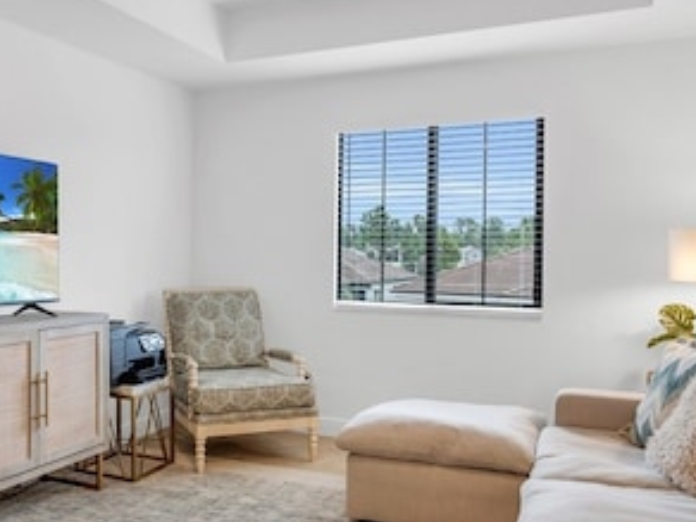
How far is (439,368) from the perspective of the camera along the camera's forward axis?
15.2 ft

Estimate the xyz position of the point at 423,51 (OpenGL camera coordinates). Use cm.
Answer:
(41, 123, -425)

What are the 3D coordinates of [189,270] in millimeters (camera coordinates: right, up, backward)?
(-1208, -72, -5166)

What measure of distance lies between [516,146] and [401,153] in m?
0.72

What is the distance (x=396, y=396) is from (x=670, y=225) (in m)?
1.89

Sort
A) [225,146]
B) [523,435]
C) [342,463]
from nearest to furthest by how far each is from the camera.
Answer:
[523,435] < [342,463] < [225,146]

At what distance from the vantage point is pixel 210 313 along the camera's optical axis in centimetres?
463

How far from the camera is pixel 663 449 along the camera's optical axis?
2.58m

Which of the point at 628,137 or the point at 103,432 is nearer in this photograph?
the point at 103,432

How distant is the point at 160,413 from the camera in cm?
444

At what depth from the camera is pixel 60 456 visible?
10.6ft

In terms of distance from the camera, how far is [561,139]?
4.43 metres

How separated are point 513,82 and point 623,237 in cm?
112

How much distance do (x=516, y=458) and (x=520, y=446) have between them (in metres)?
0.06

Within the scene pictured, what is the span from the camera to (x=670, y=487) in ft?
8.06

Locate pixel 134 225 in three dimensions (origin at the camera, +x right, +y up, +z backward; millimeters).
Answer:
(-1426, 237, -4510)

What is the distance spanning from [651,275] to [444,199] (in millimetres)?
1269

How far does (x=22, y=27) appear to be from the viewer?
11.6 feet

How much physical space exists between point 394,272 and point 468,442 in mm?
1923

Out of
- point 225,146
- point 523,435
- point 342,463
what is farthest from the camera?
point 225,146

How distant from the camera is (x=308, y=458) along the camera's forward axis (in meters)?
4.29

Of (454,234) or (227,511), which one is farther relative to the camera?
(454,234)

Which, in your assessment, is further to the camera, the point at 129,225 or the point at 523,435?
the point at 129,225
